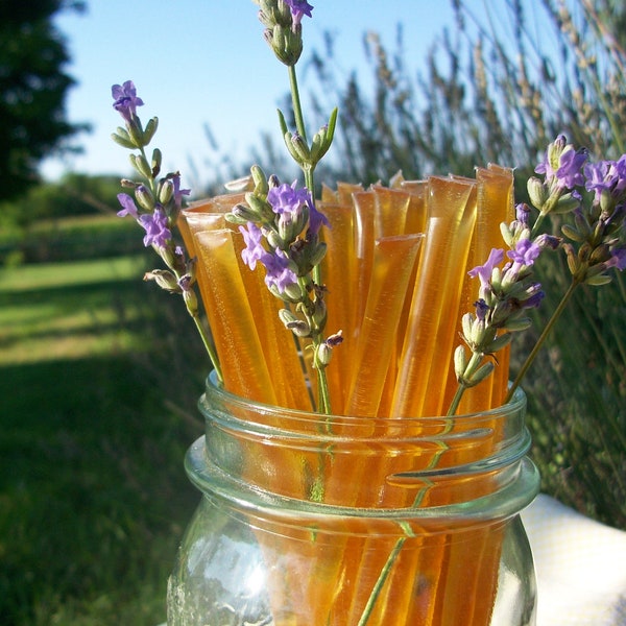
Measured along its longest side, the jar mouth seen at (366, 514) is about three inches.
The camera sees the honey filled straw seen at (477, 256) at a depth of ten inches.
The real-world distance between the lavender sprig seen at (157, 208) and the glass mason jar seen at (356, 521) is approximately three inches.
